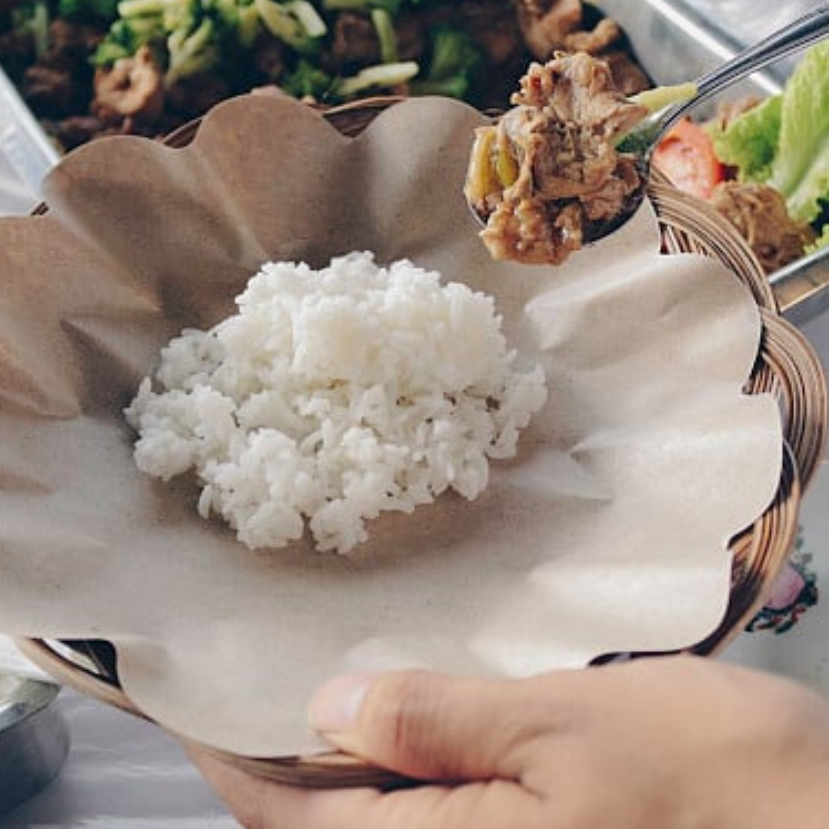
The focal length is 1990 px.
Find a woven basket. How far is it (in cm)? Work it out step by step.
Pixel: (748, 546)
Opposite edges: (43, 666), (821, 366)
Size in the image = √((821 − 43)² + (666 − 366)²) = 834 px
Real size ≈ 19.5 cm
Depth = focal length × real size / size in the image = 1990 × 19.5 / 834 = 46.5 cm
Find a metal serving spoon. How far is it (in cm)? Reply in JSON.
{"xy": [739, 69], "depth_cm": 51.7}
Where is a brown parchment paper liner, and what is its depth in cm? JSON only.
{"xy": [415, 575], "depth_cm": 47.1}
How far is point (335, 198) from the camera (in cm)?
53.9
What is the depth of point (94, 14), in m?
0.684
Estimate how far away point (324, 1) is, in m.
0.685
